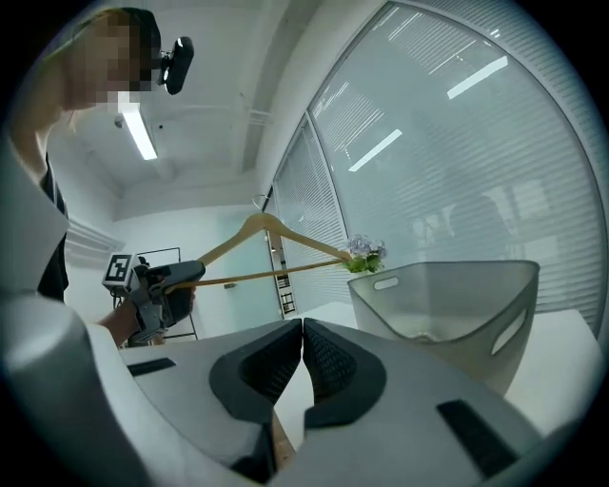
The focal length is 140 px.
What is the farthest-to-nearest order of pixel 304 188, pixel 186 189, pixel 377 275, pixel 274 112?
pixel 186 189
pixel 274 112
pixel 304 188
pixel 377 275

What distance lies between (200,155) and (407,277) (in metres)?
3.519

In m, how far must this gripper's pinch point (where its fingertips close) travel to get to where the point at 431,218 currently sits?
0.597

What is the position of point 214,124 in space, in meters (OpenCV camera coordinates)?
(-1.470, -1.982, 1.699)

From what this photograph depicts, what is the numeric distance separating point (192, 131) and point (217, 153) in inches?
25.11

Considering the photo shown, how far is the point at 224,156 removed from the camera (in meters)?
2.379

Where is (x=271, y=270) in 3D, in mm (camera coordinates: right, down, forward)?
(-599, 469, 2565)

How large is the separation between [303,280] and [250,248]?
1.474m

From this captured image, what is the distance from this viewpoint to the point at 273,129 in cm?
171.9

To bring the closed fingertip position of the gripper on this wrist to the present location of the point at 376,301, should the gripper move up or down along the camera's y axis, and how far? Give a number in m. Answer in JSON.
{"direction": "down", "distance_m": 0.125}

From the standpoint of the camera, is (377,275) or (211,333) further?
(211,333)

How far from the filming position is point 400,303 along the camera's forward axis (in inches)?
15.22

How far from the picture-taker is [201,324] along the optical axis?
190.4cm

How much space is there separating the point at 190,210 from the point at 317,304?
2.712 metres

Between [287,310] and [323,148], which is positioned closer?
[323,148]

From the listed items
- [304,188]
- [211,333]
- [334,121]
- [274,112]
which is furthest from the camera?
[211,333]

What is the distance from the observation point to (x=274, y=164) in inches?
70.27

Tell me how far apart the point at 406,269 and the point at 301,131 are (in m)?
1.463

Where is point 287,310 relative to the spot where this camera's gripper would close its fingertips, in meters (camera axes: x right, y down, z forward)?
(-0.307, 1.189, 2.462)

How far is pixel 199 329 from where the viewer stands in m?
1.871

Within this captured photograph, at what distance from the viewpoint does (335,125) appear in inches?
30.31

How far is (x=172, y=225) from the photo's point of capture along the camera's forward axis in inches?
80.47

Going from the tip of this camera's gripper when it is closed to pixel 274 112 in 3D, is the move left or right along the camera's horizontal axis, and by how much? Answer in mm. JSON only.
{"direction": "left", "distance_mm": 431}

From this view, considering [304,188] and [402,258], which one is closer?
[402,258]

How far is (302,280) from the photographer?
145.1 cm

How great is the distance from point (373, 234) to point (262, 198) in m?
2.347

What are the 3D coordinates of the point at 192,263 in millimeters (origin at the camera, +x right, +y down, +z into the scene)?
(-211, 36, 230)
